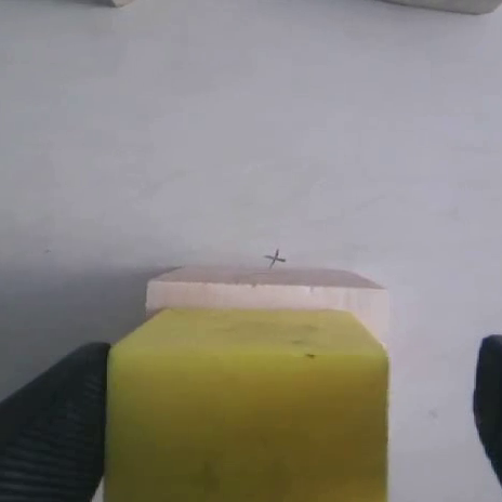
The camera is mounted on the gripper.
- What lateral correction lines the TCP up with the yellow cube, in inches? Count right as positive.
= -0.4
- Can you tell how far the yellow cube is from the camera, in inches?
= 4.1
